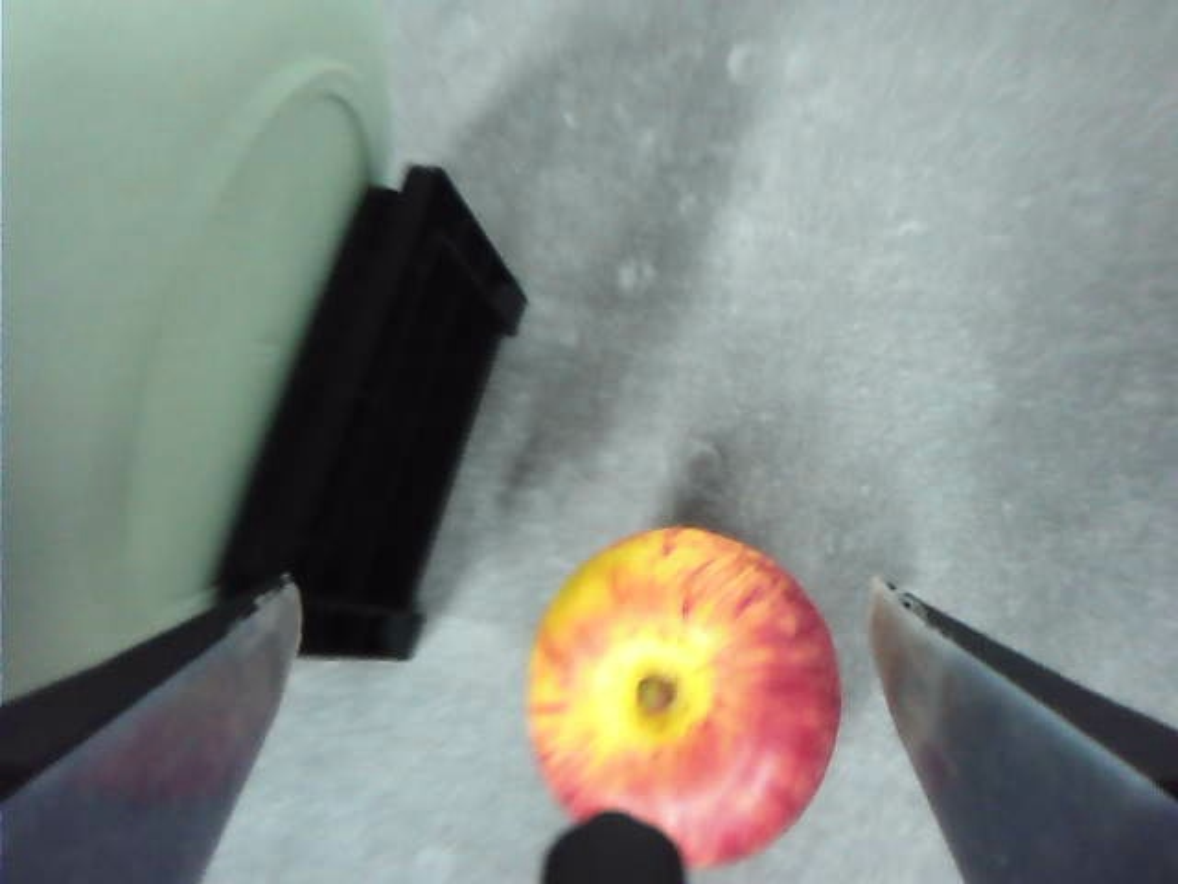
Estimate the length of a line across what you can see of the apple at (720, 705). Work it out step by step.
True size ~ 6.7 cm
Endpoints: (538, 632), (830, 750)
Size in the image = sqrt((830 - 538)**2 + (750 - 632)**2) = 315 px
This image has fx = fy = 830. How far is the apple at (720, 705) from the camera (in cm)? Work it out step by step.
Depth = focal length * true size / size in the image = 830 * 6.7 / 315 = 17.7 cm
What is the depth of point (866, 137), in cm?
26.7
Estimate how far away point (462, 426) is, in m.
0.260
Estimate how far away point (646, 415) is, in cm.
25.6
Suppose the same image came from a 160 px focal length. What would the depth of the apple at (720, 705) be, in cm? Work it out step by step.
Depth = focal length * true size / size in the image = 160 * 6.7 / 315 = 3.4 cm
